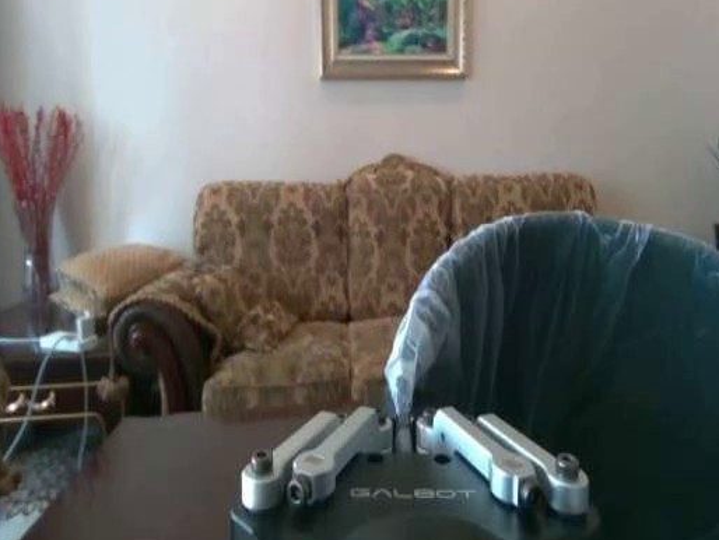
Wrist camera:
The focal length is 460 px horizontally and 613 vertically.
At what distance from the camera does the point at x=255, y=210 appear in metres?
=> ~2.24m
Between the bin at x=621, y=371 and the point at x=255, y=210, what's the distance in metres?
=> ~2.12m
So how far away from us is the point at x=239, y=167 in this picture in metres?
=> ~2.52m
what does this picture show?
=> A robot gripper at the edge of a plastic-lined dark bin in a living room, with an ornate patterned sofa behind it.
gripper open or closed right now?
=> Nearly closed, on the bag's edge
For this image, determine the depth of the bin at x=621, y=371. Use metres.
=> ~0.24m
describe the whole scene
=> A living room seen from behind a Galbot gripper, whose silver fingers are at the edge of a clear plastic liner on a dark, round-rimmed bin at right. A patterned brown and gold sofa stands against a pale wall under a gold-framed picture. On the left are a side table with a white plug or adapter and cables, a patterned cushion and a vase of red branches.
